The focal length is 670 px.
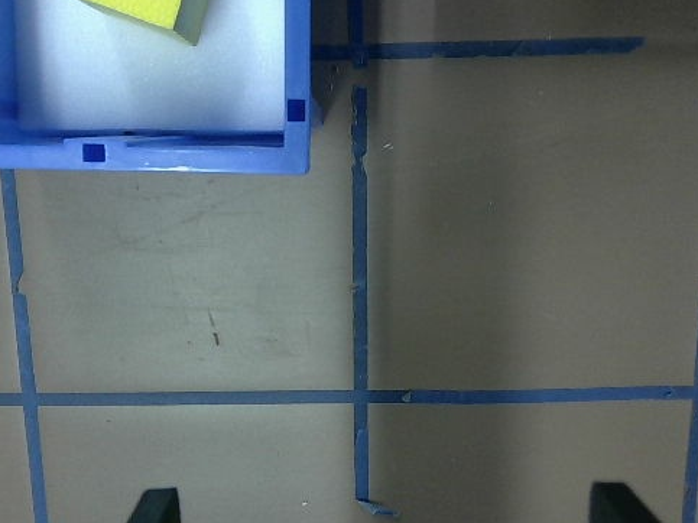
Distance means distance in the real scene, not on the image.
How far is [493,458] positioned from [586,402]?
78 millimetres

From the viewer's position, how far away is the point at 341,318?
0.48 m

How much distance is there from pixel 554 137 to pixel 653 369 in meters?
0.18

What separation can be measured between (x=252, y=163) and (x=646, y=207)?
287 mm

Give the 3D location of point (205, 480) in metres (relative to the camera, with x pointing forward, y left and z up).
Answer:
(0.501, 0.108, -0.165)

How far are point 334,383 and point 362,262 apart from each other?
0.302 feet

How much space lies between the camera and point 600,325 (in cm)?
47.7

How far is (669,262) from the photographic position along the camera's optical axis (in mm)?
468

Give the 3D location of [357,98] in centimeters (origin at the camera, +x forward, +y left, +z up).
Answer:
(44.7, -0.6, 10.9)

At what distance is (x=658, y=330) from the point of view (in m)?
0.48

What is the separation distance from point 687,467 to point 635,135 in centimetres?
24.7

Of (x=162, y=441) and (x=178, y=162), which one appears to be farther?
(x=162, y=441)

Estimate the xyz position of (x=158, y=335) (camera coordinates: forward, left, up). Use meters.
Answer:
(0.479, 0.138, -0.054)

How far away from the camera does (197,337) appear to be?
1.573 feet

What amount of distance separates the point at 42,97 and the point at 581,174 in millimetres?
353

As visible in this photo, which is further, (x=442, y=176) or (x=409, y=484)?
(x=409, y=484)

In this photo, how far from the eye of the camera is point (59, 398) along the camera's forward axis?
1.603ft

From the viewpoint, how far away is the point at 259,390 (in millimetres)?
487

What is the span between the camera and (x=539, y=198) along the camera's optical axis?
0.46 metres

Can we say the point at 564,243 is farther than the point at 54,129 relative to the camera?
Yes

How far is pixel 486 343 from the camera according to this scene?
18.88 inches

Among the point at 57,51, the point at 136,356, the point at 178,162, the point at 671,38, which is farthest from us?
the point at 136,356

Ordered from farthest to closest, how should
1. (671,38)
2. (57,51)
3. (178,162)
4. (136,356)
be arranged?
(136,356), (671,38), (57,51), (178,162)
